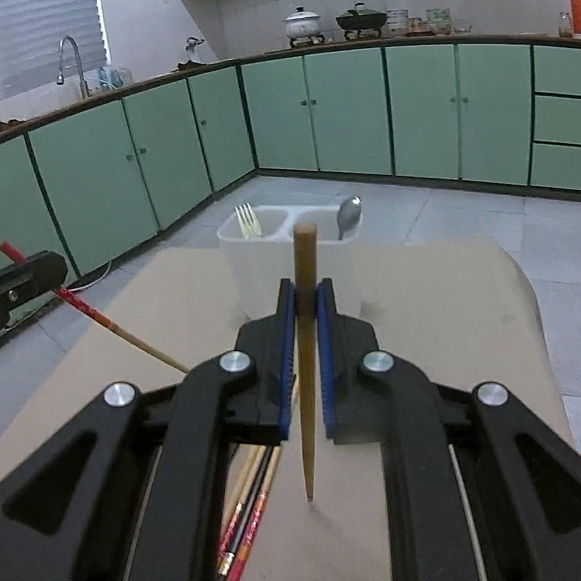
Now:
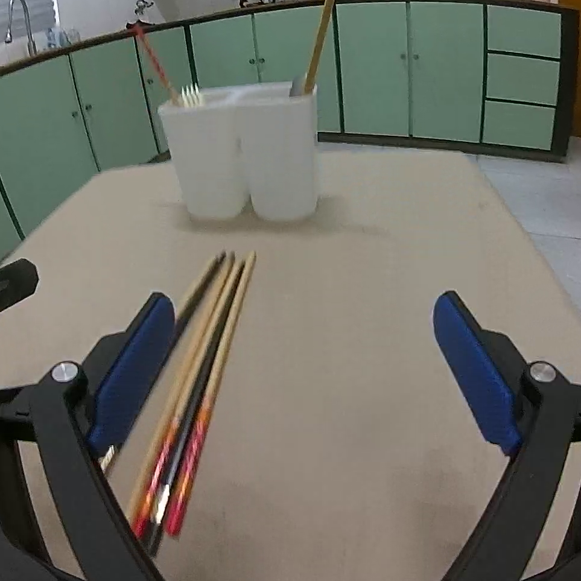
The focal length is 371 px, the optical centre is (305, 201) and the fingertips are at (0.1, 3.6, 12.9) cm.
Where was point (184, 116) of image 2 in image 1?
[243, 244]
